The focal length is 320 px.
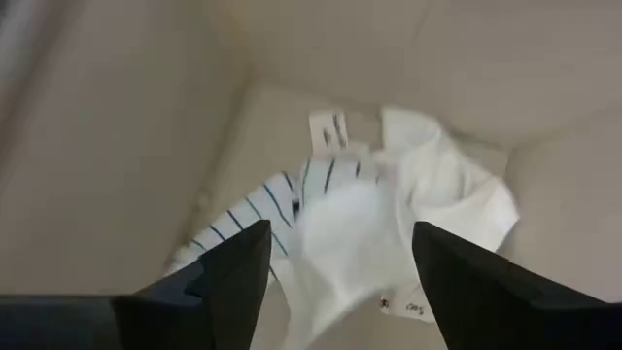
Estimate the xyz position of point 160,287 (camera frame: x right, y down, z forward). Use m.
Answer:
(-0.030, 0.021, 0.060)

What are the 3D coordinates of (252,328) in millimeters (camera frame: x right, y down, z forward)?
(-17, 40, 84)

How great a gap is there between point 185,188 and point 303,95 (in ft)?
0.469

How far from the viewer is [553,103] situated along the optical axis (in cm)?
22.4

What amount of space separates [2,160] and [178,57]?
11.7 cm

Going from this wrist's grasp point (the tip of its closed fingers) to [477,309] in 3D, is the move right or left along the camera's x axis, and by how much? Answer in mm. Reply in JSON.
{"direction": "right", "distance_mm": 27}

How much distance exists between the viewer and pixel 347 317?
0.284 m

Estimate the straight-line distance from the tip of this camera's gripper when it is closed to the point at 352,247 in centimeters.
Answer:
14.1

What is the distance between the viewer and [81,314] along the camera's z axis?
0.035 meters

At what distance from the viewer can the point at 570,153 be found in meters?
0.231

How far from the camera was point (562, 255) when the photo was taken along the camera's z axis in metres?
0.209

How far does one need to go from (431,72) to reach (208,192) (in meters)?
0.221

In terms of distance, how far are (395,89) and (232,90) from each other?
0.149 m

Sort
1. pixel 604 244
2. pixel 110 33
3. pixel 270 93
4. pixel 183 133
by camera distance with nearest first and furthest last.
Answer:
pixel 110 33
pixel 604 244
pixel 183 133
pixel 270 93

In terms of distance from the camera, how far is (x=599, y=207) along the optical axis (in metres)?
0.195

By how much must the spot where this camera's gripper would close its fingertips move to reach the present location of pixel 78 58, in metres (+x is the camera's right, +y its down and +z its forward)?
(-0.111, -0.070, 0.024)

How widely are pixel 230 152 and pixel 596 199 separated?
288 mm

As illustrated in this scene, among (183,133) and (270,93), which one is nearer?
(183,133)

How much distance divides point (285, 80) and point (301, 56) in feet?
0.164

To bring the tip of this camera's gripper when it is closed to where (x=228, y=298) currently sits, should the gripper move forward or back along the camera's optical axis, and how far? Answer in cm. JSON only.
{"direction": "back", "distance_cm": 4.3}

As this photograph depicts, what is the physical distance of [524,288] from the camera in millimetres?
61

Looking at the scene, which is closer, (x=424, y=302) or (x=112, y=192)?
(x=112, y=192)

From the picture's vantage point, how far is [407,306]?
28.6cm

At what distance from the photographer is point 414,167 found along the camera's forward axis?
27.9 cm

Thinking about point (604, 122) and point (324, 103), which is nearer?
point (604, 122)

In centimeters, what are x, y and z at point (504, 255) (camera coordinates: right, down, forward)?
(16.2, 6.5, 26.5)

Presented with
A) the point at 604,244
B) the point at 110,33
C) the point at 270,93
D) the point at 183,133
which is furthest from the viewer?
the point at 270,93
